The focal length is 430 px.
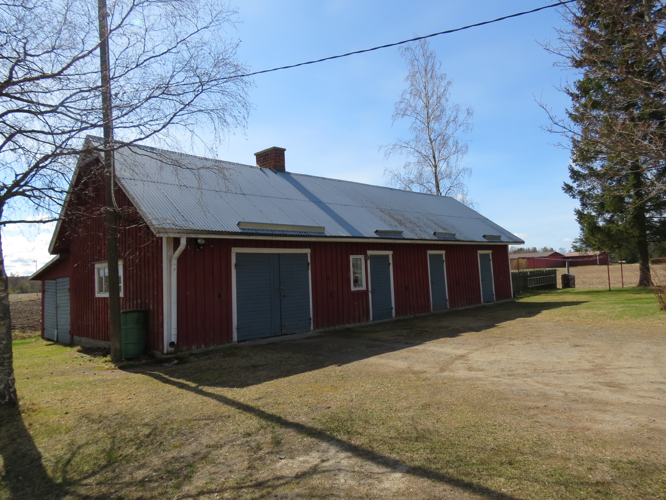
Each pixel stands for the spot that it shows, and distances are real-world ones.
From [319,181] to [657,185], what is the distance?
1064 cm

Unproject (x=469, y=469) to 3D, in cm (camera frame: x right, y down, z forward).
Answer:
(112, 180, 351)

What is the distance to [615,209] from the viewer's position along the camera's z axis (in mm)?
22500

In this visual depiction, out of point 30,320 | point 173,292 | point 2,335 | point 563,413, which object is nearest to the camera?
point 563,413

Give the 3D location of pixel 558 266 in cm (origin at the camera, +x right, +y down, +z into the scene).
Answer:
(3509, 253, 6688)

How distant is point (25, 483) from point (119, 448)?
2.66ft

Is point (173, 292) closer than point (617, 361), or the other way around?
point (617, 361)

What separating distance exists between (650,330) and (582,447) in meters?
8.05

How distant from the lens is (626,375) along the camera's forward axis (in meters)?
6.27

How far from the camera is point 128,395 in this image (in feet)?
21.0

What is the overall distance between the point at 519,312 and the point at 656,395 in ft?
33.4

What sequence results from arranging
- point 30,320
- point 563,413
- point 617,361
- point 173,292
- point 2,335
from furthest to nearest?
point 30,320
point 173,292
point 617,361
point 2,335
point 563,413

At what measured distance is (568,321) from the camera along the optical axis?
39.8 ft

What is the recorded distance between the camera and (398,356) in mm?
8414

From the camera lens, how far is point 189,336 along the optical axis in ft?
30.8

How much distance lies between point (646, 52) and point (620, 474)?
11.5 meters

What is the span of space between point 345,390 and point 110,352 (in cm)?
585

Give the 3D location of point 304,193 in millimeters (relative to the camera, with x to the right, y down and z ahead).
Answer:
(-986, -1935, 14594)

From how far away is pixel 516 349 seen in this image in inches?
340

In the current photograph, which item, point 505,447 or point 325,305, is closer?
point 505,447

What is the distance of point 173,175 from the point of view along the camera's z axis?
11.3 m

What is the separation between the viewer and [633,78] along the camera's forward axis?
1043cm

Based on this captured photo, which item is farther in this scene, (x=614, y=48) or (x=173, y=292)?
(x=614, y=48)
